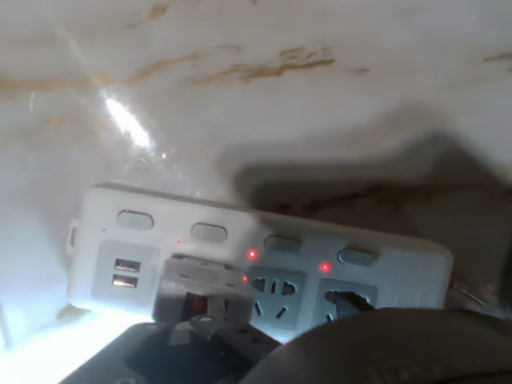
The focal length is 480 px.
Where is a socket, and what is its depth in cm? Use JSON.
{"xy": [277, 284], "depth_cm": 27.2}
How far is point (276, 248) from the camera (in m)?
0.270
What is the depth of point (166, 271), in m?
0.247
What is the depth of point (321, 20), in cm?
29.2
